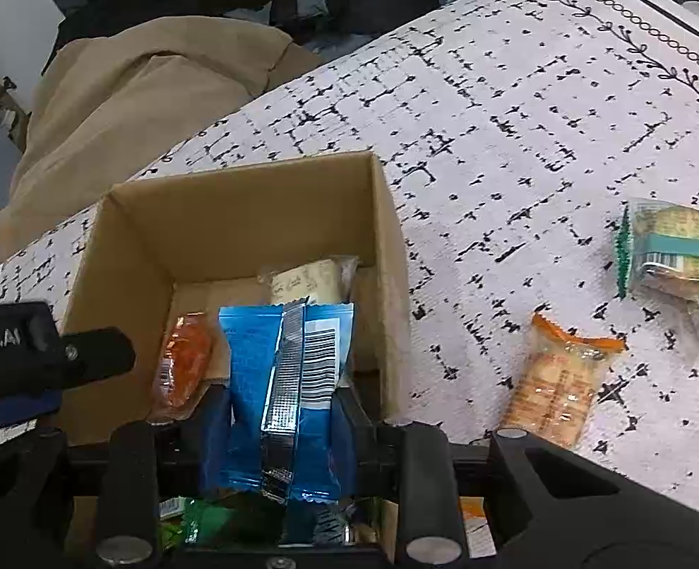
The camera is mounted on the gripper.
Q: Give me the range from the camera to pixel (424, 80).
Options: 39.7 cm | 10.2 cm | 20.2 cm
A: 39.7 cm
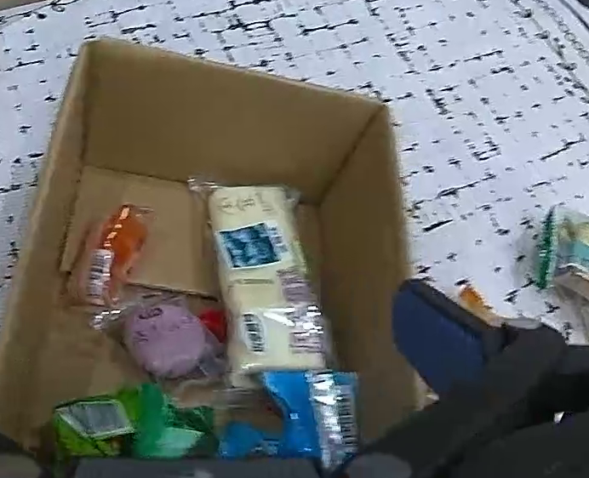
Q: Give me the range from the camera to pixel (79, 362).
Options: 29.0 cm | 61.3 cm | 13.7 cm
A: 29.0 cm
